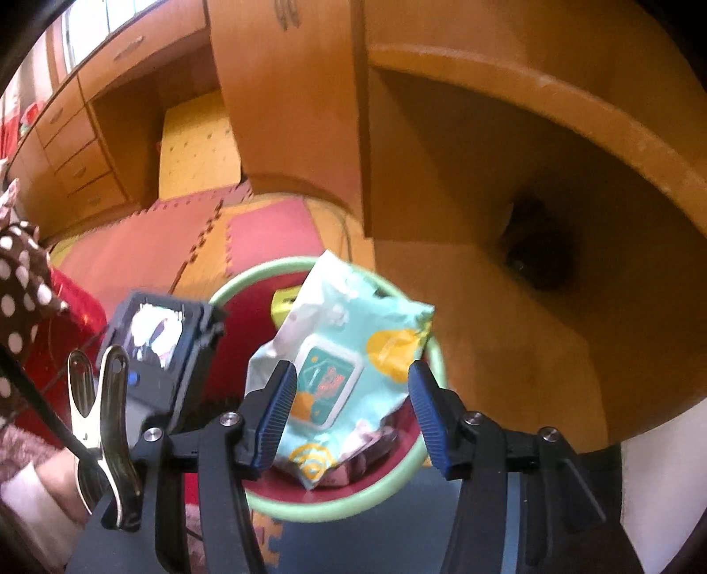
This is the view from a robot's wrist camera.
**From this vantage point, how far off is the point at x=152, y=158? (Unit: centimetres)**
~85.7 cm

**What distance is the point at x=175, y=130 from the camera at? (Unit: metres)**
~0.838 m

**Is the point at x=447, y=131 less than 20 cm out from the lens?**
nope

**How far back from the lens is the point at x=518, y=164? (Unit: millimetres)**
~322 mm

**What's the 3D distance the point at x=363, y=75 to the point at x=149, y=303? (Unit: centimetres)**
~36.4 cm

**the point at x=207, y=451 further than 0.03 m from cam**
yep

